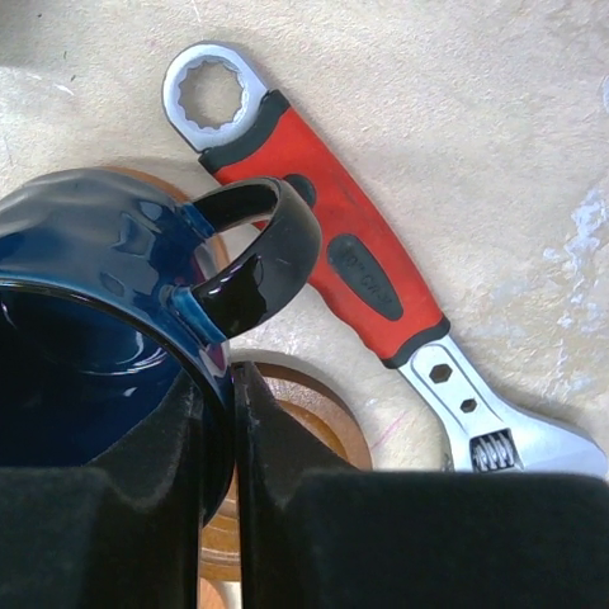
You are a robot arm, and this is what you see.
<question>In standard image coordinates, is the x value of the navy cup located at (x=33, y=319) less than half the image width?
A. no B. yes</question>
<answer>B</answer>
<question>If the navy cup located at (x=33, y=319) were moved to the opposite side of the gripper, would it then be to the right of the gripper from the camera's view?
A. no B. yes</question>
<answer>B</answer>
